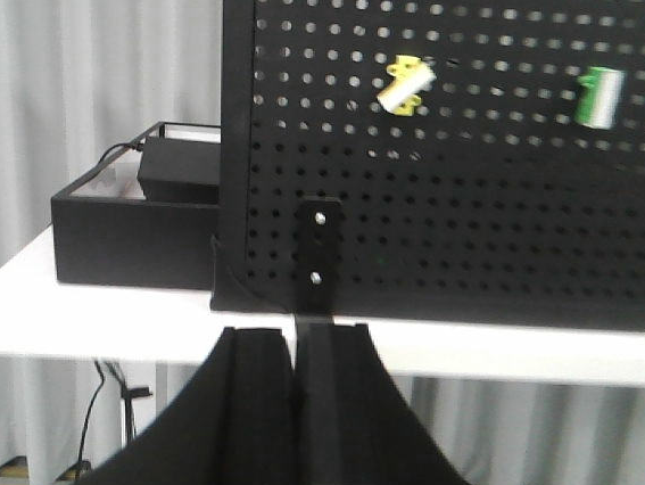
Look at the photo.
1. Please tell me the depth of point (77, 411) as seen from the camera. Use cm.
About 127.8 centimetres from the camera.
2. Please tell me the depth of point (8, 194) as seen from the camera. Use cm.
About 107.8 centimetres from the camera.
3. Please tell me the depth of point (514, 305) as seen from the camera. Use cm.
About 43.9 centimetres from the camera.
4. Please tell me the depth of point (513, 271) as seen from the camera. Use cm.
About 42.9 centimetres from the camera.
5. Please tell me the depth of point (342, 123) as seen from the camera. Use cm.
About 38.3 centimetres from the camera.
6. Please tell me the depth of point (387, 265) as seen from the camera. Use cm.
About 42.1 centimetres from the camera.
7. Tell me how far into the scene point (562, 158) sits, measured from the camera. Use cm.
Looks like 40.2 centimetres.
